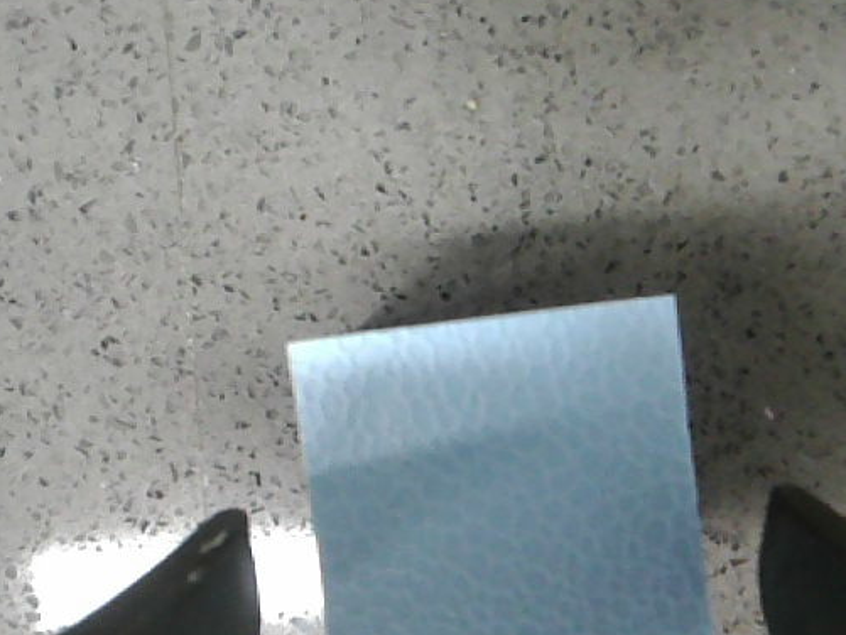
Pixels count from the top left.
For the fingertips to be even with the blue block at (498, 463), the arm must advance 1.5 centimeters.
